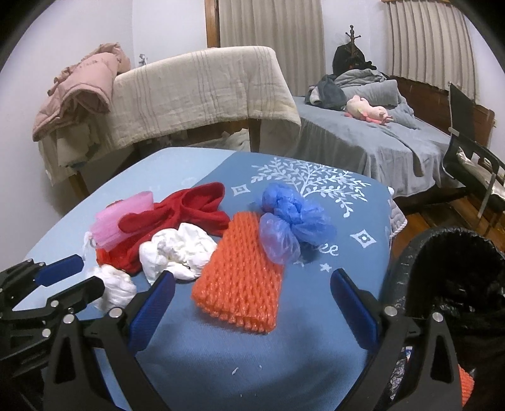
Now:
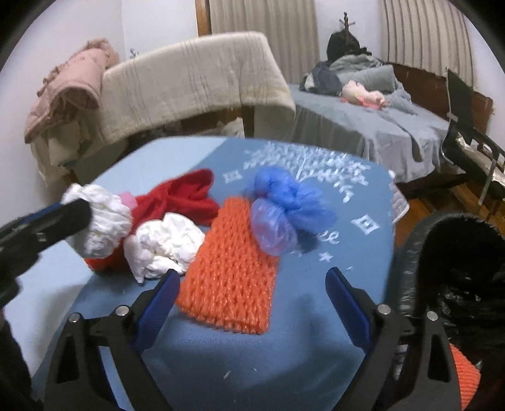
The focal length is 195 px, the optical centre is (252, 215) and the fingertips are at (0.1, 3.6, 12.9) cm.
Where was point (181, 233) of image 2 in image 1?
[194, 242]
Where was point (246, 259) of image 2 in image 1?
[255, 265]
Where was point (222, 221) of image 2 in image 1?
[233, 232]
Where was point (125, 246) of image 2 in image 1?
[141, 252]
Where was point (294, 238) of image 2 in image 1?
[297, 249]
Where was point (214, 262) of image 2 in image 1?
[227, 264]
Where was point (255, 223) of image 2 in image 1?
[263, 235]
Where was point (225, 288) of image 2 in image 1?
[237, 288]
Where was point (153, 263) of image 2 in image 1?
[167, 268]
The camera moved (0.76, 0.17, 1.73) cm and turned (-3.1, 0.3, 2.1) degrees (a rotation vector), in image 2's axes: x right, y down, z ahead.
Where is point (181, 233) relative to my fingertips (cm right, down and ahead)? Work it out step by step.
Same point in image 1: (194, 242)
Lens distortion: too large to triangulate
Estimated depth ≈ 16.1 cm
Right of the camera ≈ -6.2 cm
Down from the camera ≈ 1.6 cm
From the fingertips = (right, down, depth) − fingertips = (-6.2, 1.6, 16.1) − (0.1, 3.6, 12.9) = (-6.3, -2.0, 3.2) cm
If I closed now, would that point be between the fingertips? no
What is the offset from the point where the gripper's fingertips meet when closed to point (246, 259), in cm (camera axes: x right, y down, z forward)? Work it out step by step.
Same point in image 1: (255, 265)
Lens distortion: small
Corrected for the turn = (255, 265) rotated by (3.1, -0.3, -2.1) degrees = (256, 254)
Shift in x = 256 − 246 = 10 px
Pixels from centre = 256 − 252 = 4 px
Depth = (focal length × move right − pixels from centre × move ahead) / shift = (195 × 0.76 − 4 × 1.73) / 10 = (148.2 − 6.92) / 10 = 141.28 / 10 = 14.1 cm
Right of the camera = (x − centre x) × depth / focal length = (246 − 252) × 14.1 / 195 = -0.4 cm
Down from the camera = (y − centre y) × depth / focal length = (259 − 215) × 14.1 / 195 = 3.2 cm
From the fingertips = (right, down, depth) − fingertips = (-0.4, 3.2, 14.1) − (0.1, 3.6, 12.9) = (-0.5, -0.4, 1.2) cm
If I closed now, would that point be between the fingertips? maybe
